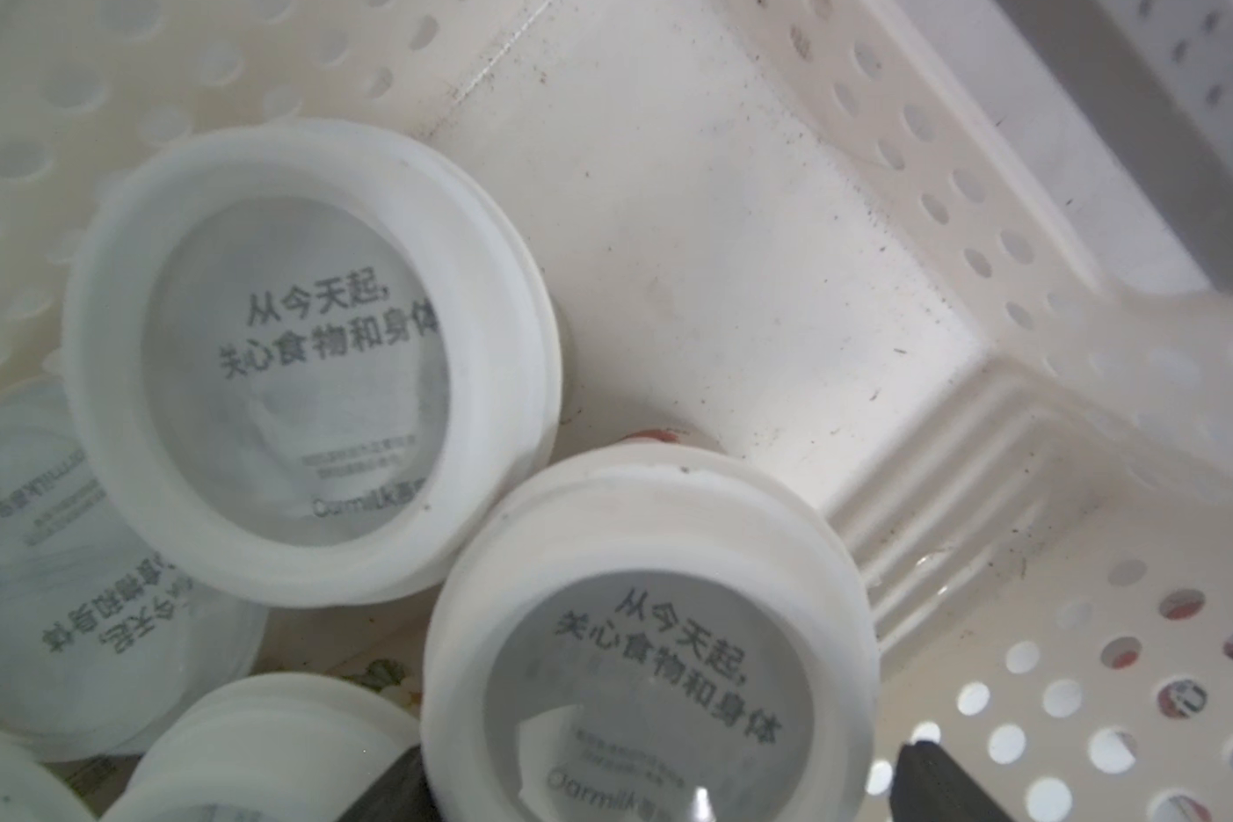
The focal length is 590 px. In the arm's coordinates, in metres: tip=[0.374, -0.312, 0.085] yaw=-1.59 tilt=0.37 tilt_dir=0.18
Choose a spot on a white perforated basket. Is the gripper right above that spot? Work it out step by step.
White perforated basket: at (864, 270)
Going straight down, the gripper lands at: (675, 771)
Gap right in the image ≈ 0.044 m
Gap up in the image ≈ 0.084 m
Image right, in the arm's axes = (cos(yaw), sin(yaw)) = (cos(-1.59), sin(-1.59)) = (-0.019, -1.000)
Image up, in the arm's axes = (-sin(yaw), cos(yaw)) = (1.000, -0.019)
Move = gap right × image right + gap up × image up = 0.044 × (-0.019, -1.000) + 0.084 × (1.000, -0.019) = (0.083, -0.046) m
Goal = tip + move = (0.374, -0.312) + (0.083, -0.046) = (0.457, -0.358) m
Length of the move = √(0.083² + (-0.046)²) = 0.095 m
Lined up (within 0.02 m)? 0.095 ≥ 0.02, so no
